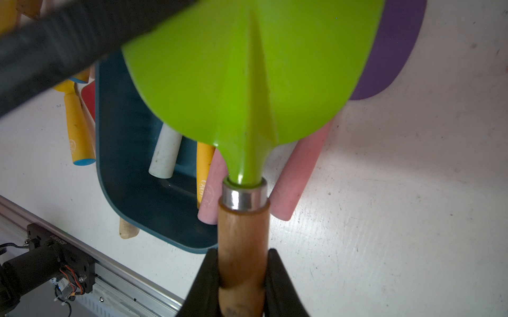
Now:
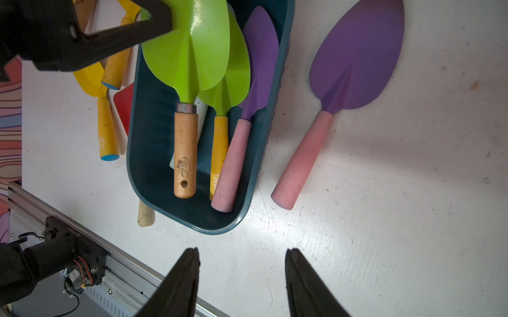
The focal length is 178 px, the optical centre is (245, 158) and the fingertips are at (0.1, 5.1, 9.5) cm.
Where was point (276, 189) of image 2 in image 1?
[272, 197]
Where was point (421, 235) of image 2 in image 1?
[436, 243]
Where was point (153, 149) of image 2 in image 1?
[128, 154]
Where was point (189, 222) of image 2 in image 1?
[172, 240]
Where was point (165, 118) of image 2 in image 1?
[141, 117]
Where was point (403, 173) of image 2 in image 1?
[417, 174]
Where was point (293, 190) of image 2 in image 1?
[291, 200]
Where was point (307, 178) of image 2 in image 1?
[307, 183]
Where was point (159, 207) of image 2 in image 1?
[137, 221]
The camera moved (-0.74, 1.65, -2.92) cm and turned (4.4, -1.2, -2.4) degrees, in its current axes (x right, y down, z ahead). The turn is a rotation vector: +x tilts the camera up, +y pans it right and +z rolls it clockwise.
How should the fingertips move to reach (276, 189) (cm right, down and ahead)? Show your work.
Match in image 1: (272, 197)
Lens distortion: small
With the camera's turn undone = (272, 197) rotated by (-4.4, 1.2, 2.4) degrees = (274, 213)
Shift in y = 213 - 189 = 24 px
Pixels from centre = 213 - 158 = 55 px
Depth = (focal length · move down - pixels from centre · move ahead) / shift = (178 · 1.65 - 55 · (-2.92)) / 24 = (293.7 - (-160.6)) / 24 = 454.3 / 24 = 18.9 cm
Right of the camera ≈ 3.3 cm
Down from the camera ≈ 3.1 cm
From the fingertips = (right, down, depth) - fingertips = (3.3, 3.1, 18.9) - (0.1, 5.1, 9.5) = (3.2, -2.0, 9.4) cm
Would closing now pinch that exact spot? no
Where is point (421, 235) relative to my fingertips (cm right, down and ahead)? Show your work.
Match in image 1: (436, 243)
Lens distortion: small
With the camera's turn undone = (436, 243) rotated by (-4.4, 1.2, 2.4) degrees = (449, 271)
Shift in y = 271 - 235 = 36 px
Pixels from centre = 271 - 158 = 113 px
Depth = (focal length · move down - pixels from centre · move ahead) / shift = (178 · 1.65 - 113 · (-2.92)) / 36 = (293.7 - (-329.96)) / 36 = 623.66 / 36 = 17.3 cm
Right of the camera ≈ 17.2 cm
Down from the camera ≈ 7.1 cm
From the fingertips = (right, down, depth) - fingertips = (17.2, 7.1, 17.3) - (0.1, 5.1, 9.5) = (17.1, 2.0, 7.8) cm
Would closing now pinch that exact spot? no
